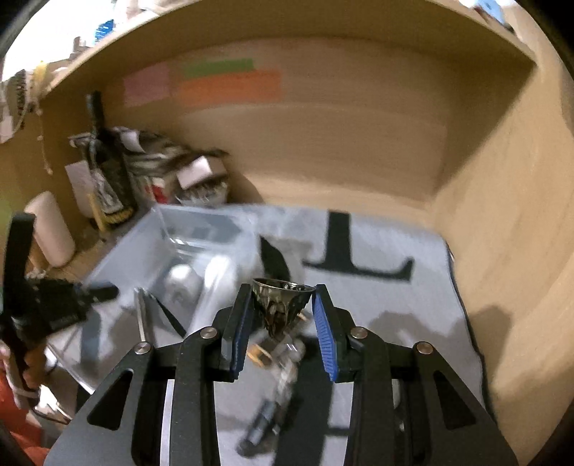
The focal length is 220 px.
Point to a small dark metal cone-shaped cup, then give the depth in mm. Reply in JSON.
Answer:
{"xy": [280, 301], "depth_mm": 105}

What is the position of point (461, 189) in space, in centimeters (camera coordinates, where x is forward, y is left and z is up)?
(26.1, -28.7, 7.7)

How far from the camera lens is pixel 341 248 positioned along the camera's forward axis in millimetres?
334

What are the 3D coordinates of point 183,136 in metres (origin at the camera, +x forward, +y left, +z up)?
(0.405, 0.210, 0.217)

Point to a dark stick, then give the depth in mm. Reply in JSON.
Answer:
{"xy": [264, 427], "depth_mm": 131}

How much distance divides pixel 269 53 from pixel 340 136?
0.646ft

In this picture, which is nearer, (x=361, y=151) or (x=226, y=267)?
(x=226, y=267)

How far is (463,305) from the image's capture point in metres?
0.224

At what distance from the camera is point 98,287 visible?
17.9cm

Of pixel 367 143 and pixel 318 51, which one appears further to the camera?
pixel 367 143

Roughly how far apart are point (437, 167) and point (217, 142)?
17.19 inches

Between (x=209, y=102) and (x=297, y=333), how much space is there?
41.7cm

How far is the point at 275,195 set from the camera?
452 mm

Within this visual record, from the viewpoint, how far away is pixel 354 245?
338 millimetres

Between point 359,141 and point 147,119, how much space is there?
459 mm

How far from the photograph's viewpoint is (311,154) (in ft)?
1.269

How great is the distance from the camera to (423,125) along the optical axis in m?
0.297

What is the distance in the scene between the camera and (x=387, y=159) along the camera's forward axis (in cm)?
35.7

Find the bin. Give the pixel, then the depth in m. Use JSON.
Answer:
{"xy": [201, 229], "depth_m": 0.302}
